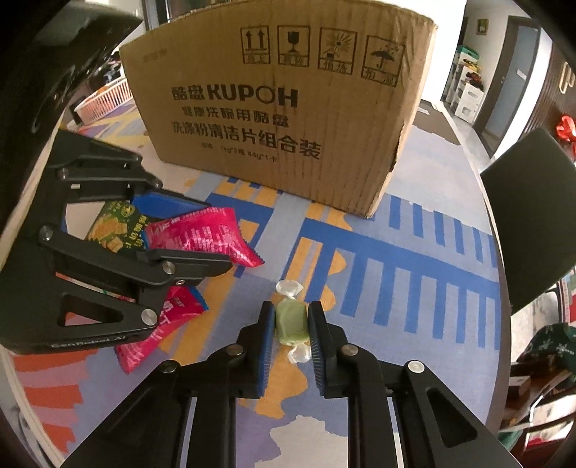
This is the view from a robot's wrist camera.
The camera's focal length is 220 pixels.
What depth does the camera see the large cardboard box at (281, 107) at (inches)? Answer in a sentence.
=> In camera coordinates, the large cardboard box at (281, 107) has a depth of 4.3 inches.
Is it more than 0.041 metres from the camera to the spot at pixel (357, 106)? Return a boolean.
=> True
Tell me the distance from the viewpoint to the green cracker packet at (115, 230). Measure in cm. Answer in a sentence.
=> The camera sees the green cracker packet at (115, 230) at a depth of 13.6 centimetres.
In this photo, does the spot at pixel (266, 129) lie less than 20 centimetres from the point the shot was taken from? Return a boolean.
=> True
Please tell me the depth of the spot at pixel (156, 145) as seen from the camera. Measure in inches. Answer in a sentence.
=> Relative to the camera, the spot at pixel (156, 145) sits at a depth of 7.3 inches.
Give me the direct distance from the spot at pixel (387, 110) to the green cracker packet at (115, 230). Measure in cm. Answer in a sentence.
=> Going straight from the spot at pixel (387, 110) to the green cracker packet at (115, 230) covers 20.1 centimetres.
